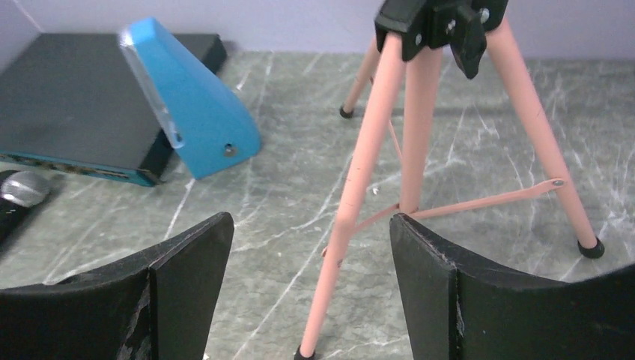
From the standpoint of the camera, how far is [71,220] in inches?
18.47

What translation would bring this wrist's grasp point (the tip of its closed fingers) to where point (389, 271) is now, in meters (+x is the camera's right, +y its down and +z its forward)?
(0.077, 0.083, 0.205)

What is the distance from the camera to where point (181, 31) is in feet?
1.990

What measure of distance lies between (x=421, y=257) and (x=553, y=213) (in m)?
0.337

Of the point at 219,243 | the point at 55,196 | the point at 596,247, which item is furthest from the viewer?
the point at 55,196

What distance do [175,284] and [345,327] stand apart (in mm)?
278

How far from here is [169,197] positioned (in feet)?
1.507

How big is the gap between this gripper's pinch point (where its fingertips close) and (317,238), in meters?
0.245

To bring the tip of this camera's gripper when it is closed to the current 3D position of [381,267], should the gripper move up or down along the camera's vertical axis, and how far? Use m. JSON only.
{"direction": "down", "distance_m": 0.079}

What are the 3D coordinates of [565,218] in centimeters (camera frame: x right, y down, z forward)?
(26.4, 4.4, 35.0)

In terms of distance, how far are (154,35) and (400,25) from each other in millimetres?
281

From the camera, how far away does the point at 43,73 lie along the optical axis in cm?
60.6

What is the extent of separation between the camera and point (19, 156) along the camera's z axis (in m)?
0.504

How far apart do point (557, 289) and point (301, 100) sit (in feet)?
1.614

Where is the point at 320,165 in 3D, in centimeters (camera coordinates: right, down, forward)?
(-0.4, -1.8, 44.3)

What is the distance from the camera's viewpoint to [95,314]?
61mm

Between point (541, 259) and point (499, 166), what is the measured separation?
11.7 centimetres

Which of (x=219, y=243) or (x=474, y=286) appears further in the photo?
(x=219, y=243)

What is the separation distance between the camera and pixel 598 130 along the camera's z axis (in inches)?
15.63

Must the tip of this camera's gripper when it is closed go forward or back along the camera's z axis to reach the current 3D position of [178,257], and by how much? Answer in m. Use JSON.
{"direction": "back", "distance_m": 0.054}

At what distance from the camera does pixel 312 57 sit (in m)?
0.560

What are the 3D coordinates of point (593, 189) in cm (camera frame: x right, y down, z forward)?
(30.3, 1.2, 36.1)

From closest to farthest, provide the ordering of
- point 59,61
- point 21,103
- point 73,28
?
1. point 21,103
2. point 59,61
3. point 73,28

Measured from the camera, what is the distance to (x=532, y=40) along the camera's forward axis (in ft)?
1.503

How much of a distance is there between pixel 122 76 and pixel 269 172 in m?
0.337

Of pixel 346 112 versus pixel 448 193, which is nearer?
pixel 448 193

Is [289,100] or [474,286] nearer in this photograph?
[474,286]
